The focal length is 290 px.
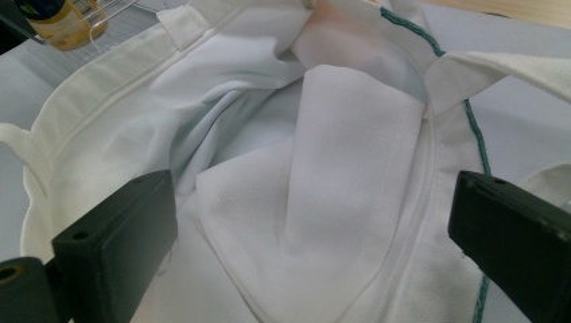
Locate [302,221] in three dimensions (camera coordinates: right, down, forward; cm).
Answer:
(0.9, 2.9, 14.4)

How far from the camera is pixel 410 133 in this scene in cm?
15.0

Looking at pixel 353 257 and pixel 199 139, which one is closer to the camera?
pixel 353 257

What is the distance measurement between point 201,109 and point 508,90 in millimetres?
236

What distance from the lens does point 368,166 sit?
0.146 metres

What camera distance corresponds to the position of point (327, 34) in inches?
7.98

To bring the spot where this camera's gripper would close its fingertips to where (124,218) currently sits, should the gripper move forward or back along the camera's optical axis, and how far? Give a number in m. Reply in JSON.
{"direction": "back", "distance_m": 0.046}

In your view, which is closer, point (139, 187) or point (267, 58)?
point (139, 187)

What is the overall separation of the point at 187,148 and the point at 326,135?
102mm

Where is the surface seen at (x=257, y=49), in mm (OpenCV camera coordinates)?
(-19, -80, 205)

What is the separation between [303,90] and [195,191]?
0.087 m

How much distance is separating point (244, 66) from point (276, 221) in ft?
0.388

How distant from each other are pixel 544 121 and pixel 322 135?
0.555 ft

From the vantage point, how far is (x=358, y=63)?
195mm

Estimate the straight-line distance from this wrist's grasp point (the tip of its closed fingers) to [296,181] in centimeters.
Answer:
4.0

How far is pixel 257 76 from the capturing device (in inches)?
8.36

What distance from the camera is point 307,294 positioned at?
12.3 cm

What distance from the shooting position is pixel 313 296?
0.400 feet

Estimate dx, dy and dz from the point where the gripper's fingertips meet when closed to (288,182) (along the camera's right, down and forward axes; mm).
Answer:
(-7, 3, 47)

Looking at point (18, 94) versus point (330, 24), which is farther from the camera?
point (18, 94)

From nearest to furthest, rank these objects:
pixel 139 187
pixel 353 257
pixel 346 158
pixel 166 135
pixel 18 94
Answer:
pixel 139 187, pixel 353 257, pixel 346 158, pixel 166 135, pixel 18 94

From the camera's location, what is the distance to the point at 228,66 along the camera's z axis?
0.704 ft

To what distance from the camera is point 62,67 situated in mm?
367

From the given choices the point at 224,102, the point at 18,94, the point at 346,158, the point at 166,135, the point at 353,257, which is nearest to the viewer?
the point at 353,257

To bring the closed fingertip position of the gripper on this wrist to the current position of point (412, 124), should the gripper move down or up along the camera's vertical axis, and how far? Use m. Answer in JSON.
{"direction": "up", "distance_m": 0.028}

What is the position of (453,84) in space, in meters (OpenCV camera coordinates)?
(0.080, -0.037, 0.137)
